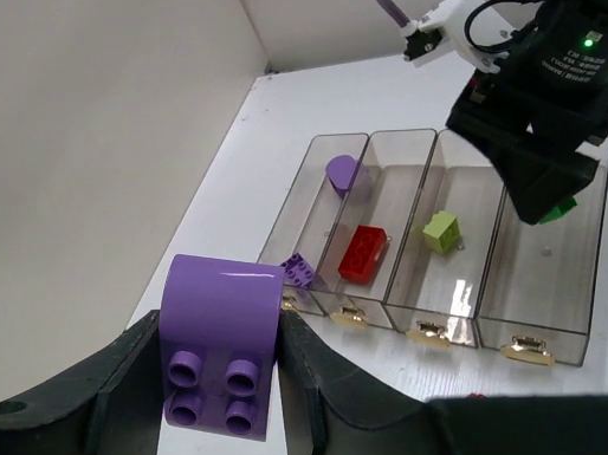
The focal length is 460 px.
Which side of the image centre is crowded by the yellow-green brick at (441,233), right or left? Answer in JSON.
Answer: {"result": "right"}
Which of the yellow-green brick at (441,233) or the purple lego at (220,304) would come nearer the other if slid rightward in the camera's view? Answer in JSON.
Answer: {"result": "the purple lego"}
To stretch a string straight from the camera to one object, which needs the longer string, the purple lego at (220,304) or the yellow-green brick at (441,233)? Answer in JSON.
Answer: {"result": "the yellow-green brick"}
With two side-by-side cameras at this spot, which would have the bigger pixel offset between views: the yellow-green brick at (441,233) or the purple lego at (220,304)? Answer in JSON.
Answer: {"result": "the purple lego"}
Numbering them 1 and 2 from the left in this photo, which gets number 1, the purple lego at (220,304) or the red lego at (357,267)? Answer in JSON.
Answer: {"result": "the purple lego"}
